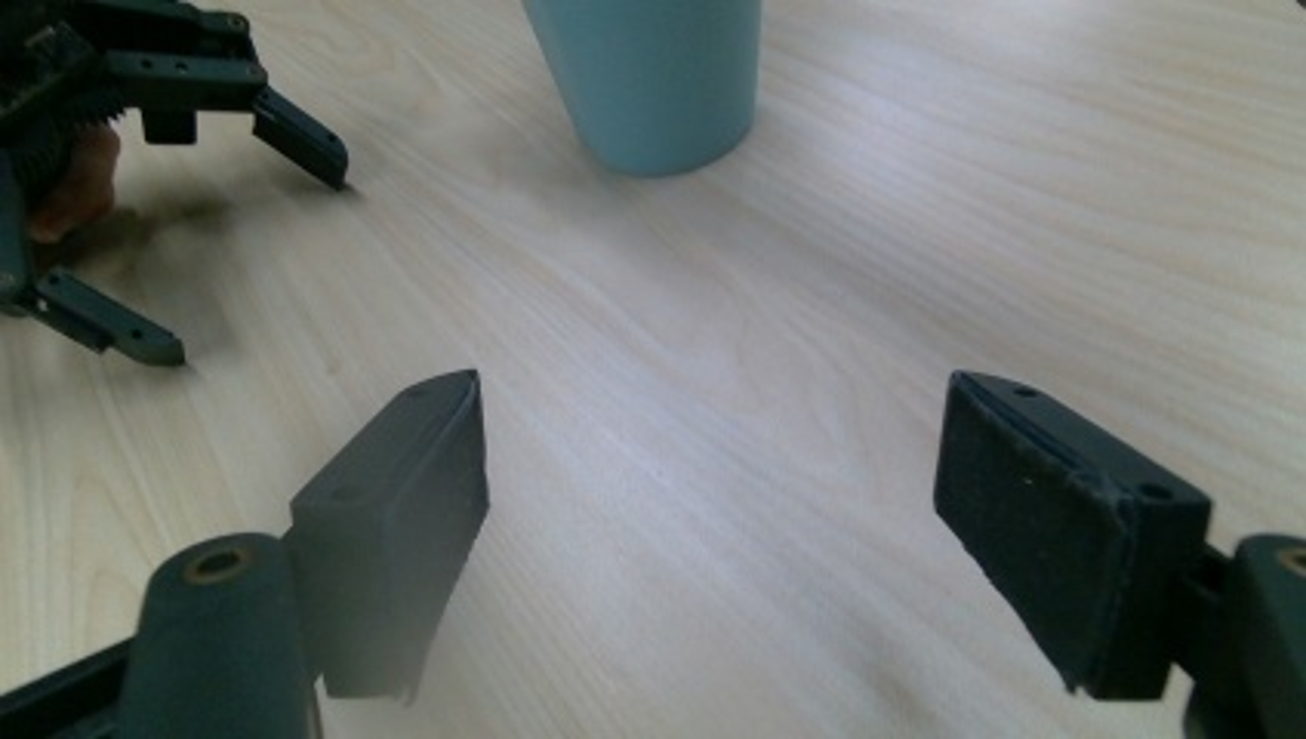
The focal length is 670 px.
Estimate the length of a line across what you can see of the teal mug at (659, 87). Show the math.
True size ≈ 7.0 cm
Opposite edges: (559, 87), (756, 87)
Apparent size = 756 - 559 = 197 px
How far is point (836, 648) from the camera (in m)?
0.144
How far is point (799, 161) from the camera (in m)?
0.242
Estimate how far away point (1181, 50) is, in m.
0.243
